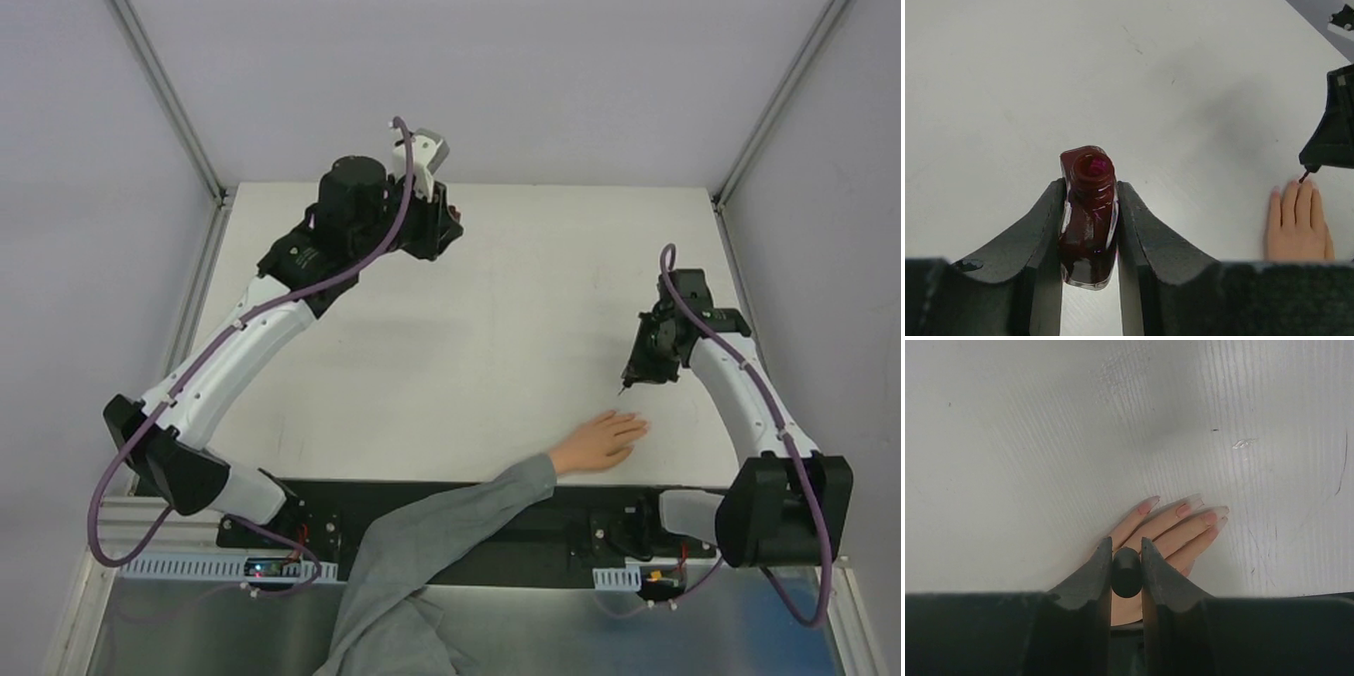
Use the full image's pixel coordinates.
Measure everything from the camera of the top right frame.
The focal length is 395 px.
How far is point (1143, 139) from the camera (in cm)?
53.5
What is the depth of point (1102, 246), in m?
0.115
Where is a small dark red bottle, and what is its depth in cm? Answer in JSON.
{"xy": [1087, 232], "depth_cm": 11.5}
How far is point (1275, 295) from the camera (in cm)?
3.2
